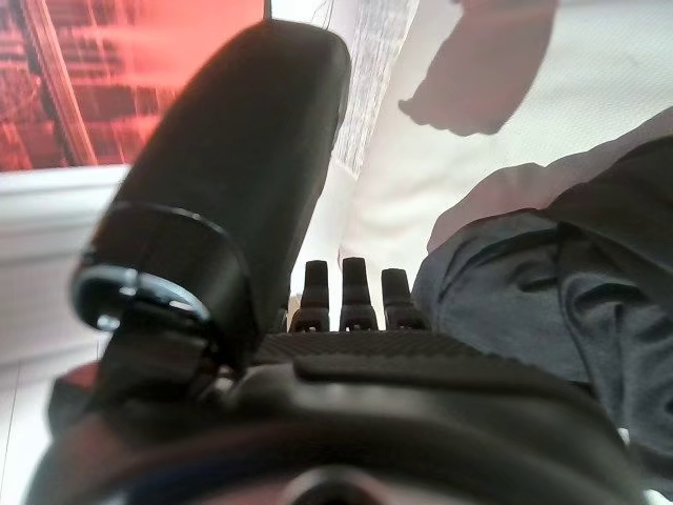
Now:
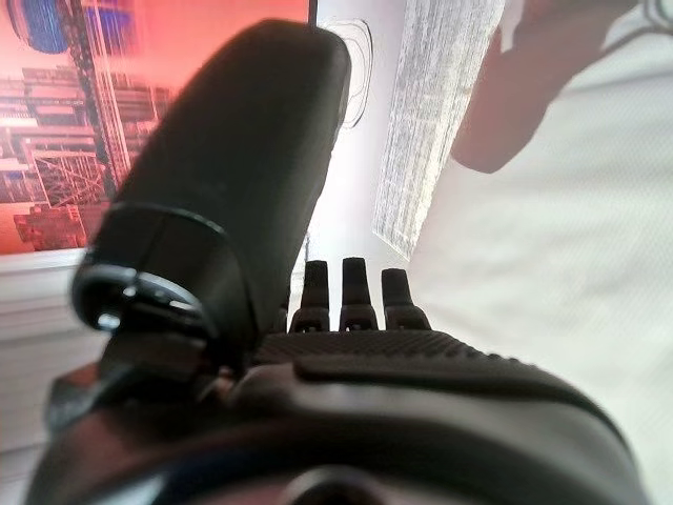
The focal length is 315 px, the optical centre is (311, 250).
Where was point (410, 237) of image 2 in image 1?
[369, 167]
